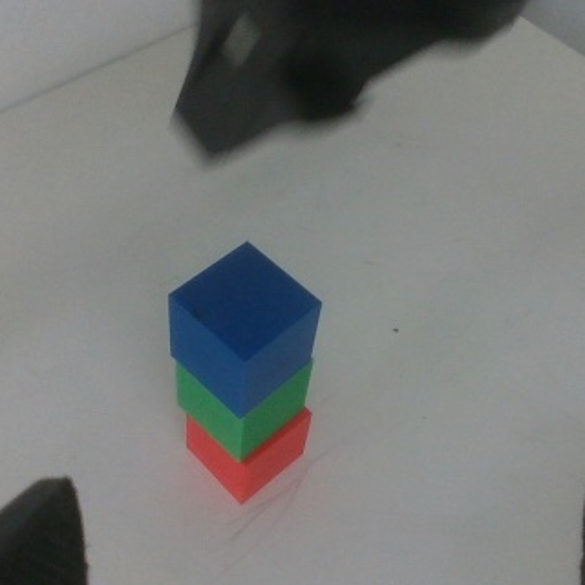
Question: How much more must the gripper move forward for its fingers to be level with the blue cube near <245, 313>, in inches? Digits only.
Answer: 9.9

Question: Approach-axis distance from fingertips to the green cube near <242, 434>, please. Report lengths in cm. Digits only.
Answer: 27.0

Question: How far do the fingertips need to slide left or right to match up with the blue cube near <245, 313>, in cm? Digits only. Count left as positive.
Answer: 3.4

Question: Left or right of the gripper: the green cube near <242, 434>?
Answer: left

